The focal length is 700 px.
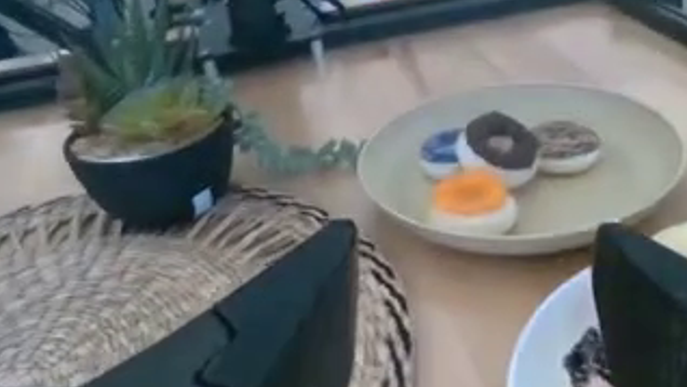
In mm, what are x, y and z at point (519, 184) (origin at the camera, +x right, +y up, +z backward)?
(105, 5, -409)

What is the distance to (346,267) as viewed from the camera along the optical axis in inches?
3.55

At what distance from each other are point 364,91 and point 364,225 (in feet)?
0.70

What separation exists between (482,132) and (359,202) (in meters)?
0.09

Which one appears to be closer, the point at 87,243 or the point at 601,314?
the point at 601,314

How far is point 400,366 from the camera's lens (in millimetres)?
314

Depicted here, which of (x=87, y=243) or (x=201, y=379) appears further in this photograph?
(x=87, y=243)

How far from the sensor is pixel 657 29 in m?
0.62

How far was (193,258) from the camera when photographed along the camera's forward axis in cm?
41.7

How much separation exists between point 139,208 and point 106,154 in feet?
0.12

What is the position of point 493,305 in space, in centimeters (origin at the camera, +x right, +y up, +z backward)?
(7.4, -5.5, -34.2)

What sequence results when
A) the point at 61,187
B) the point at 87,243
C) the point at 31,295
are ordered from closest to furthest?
the point at 31,295 → the point at 87,243 → the point at 61,187

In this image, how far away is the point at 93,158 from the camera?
0.42m

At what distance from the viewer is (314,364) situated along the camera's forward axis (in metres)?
0.08

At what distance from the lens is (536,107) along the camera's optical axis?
1.610 ft

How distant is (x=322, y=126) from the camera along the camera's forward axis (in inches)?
21.97

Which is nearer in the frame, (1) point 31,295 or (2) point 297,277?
(2) point 297,277

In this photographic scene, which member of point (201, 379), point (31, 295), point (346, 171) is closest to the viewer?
point (201, 379)

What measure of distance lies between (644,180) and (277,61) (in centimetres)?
41.7

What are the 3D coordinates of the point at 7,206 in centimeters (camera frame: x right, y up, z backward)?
(-23.9, -0.8, -52.8)

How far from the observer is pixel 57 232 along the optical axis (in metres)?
0.47

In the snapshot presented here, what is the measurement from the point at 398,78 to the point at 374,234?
0.797 feet

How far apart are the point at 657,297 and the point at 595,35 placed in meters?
0.61
